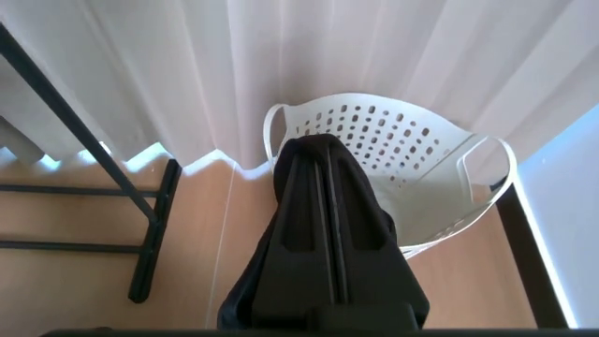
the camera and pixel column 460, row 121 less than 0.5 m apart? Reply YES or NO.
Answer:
NO
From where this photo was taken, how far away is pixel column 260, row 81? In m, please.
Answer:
0.686
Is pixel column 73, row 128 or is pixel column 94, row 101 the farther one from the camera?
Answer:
pixel column 94, row 101
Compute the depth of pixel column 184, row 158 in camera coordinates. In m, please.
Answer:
0.916
